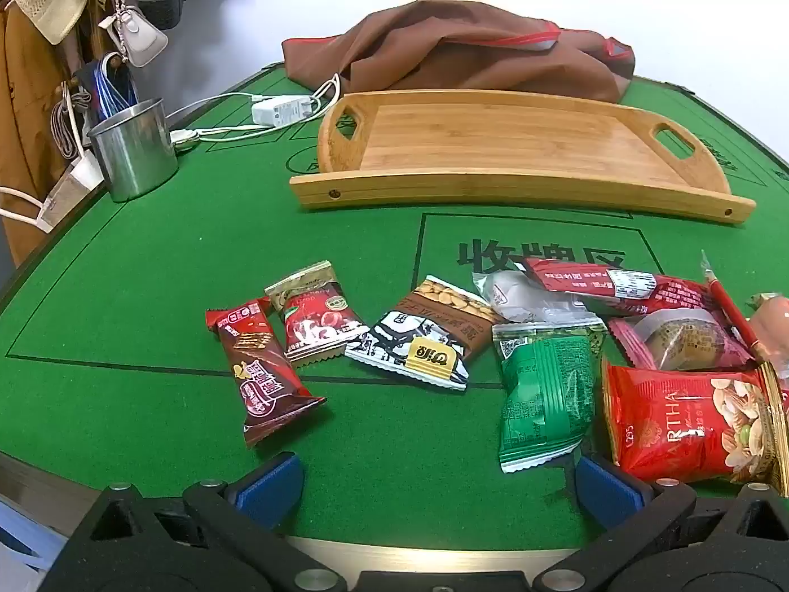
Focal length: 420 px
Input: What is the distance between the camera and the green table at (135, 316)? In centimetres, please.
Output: about 21.6cm
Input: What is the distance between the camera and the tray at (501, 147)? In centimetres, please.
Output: about 34.1cm
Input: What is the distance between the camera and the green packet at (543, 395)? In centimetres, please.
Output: about 15.5cm
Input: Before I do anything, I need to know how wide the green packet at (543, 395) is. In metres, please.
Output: about 0.035m
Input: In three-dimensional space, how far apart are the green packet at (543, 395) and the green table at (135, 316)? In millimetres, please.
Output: about 246mm
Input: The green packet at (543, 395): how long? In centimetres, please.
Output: about 5.0cm
